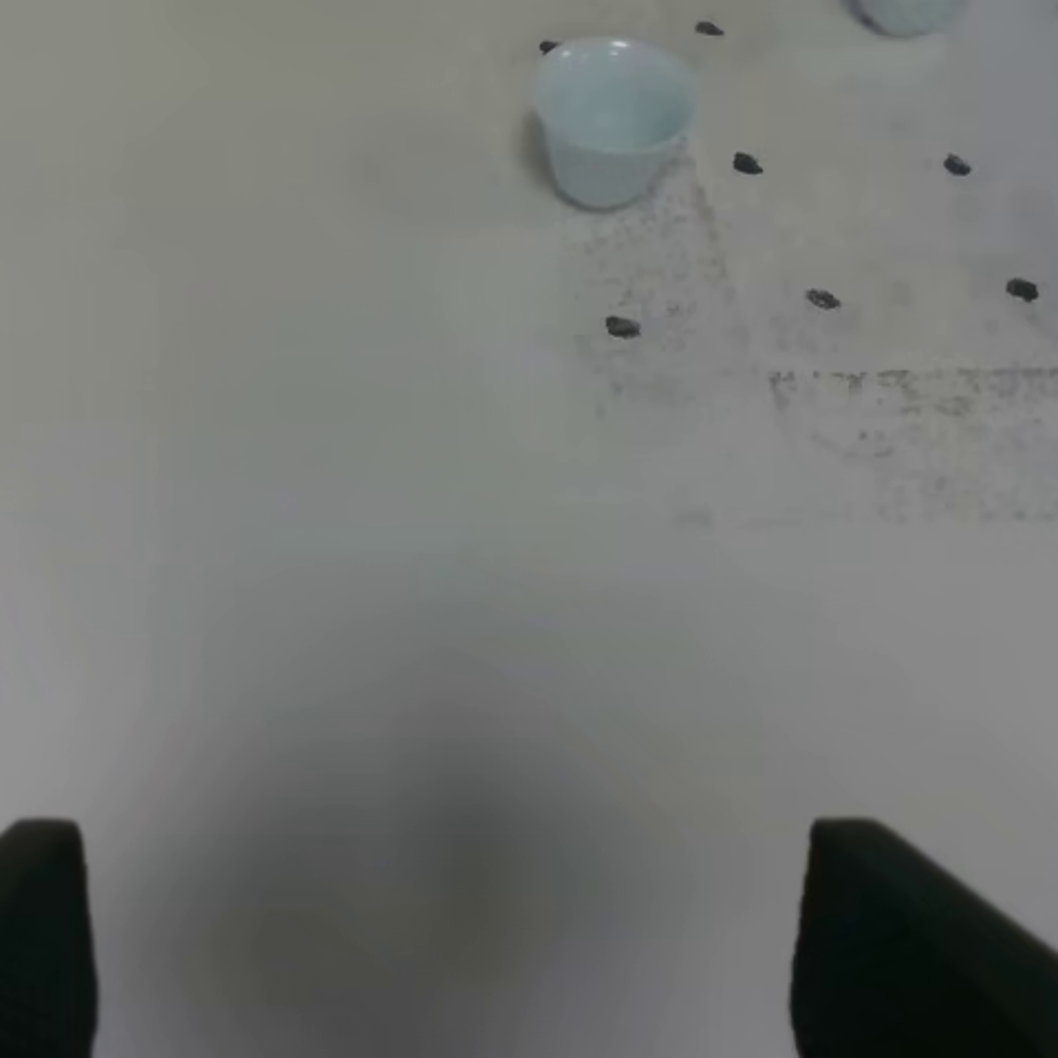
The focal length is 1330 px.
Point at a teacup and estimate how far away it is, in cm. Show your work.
Location: (611, 117)
Edge pixels: (538, 124), (688, 124)
Size in pixels = 688 - 538 = 150 px
True size ≈ 5.1 cm
Distance = focal length * true size / size in pixels = 1330 * 5.1 / 150 = 45.2 cm
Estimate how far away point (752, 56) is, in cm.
53.2
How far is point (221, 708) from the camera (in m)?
0.361
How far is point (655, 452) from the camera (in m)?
0.419
